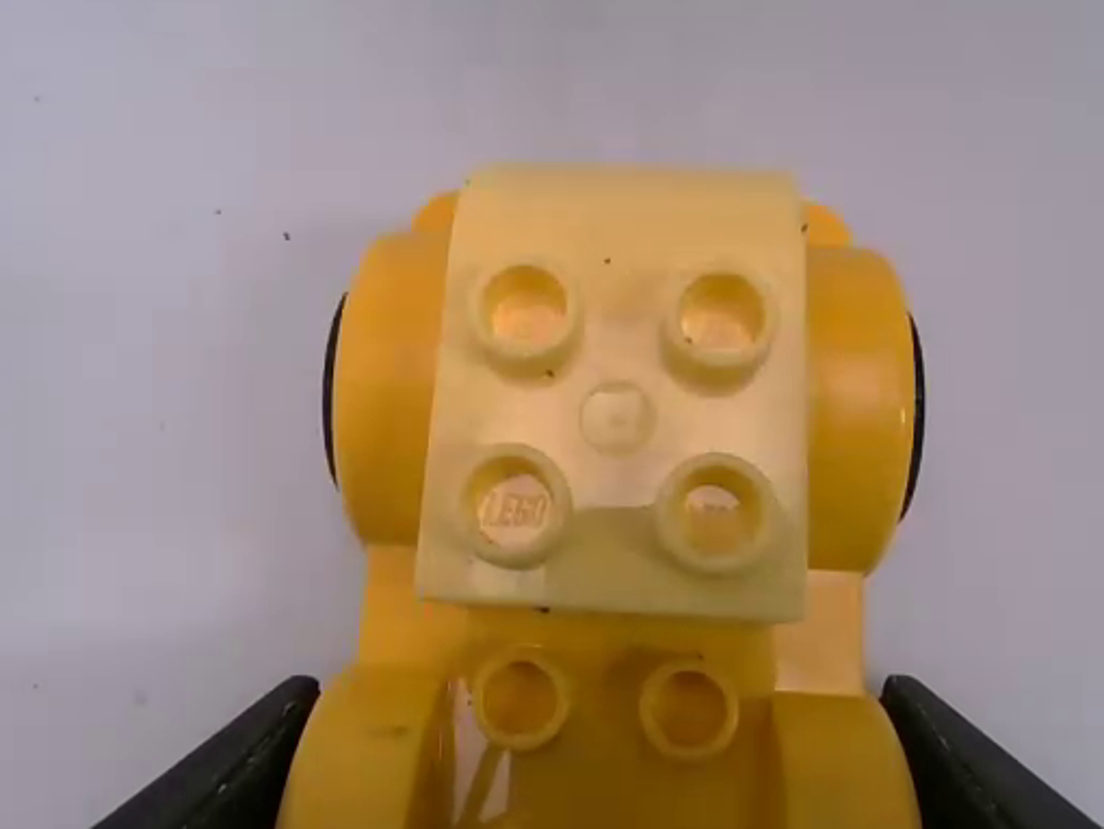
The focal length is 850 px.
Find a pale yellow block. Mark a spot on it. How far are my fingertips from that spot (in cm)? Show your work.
Where the fingertips would meet: at (590, 728), depth ≈ 9.5 cm
Pale yellow block: at (615, 420), depth ≈ 7.0 cm
Forward = object depth − fingertip depth = 7.0 − 9.5 = -2.5 cm
Right of the fingertips ≈ 0.2 cm
Down from the fingertips ≈ -3.5 cm
Total distance = √(forward² + right² + down²) = √((-2.5)² + 0.2² + (-3.5)²) = 4.3 cm
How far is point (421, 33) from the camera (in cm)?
12.6
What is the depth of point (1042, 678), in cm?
10.0
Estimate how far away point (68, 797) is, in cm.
10.3
